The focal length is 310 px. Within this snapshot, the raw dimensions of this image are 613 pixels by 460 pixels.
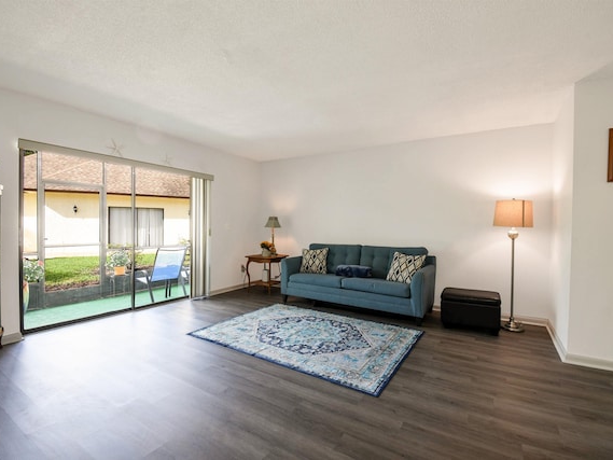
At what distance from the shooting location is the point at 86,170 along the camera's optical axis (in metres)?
4.11

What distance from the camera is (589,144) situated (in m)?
2.82

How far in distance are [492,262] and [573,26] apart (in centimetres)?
289

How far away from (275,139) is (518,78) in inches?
121

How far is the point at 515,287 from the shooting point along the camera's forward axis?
13.5 ft

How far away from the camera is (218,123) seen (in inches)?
157

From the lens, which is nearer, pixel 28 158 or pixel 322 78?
pixel 322 78

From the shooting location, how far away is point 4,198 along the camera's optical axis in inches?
117

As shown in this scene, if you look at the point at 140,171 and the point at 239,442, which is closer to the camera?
the point at 239,442

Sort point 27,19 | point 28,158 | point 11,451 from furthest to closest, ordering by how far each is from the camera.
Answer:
point 28,158 → point 27,19 → point 11,451

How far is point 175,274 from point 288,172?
279 centimetres

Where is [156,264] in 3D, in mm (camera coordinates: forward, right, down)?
(4722, -2340, 537)

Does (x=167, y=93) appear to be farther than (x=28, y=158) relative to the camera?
No

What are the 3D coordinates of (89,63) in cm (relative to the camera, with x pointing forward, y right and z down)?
(247, -178, -137)

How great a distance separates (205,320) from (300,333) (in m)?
1.30

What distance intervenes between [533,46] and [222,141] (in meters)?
3.95

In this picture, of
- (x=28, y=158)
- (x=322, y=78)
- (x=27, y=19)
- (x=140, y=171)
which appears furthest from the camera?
(x=140, y=171)

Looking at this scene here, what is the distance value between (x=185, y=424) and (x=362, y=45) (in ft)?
9.23

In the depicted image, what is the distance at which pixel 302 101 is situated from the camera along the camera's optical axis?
3.32 meters

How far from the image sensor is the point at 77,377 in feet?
7.76

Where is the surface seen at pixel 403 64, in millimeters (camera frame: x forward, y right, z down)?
(2539, 785, -1351)

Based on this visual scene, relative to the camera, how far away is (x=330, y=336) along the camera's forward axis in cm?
337

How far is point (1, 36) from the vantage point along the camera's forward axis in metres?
2.11
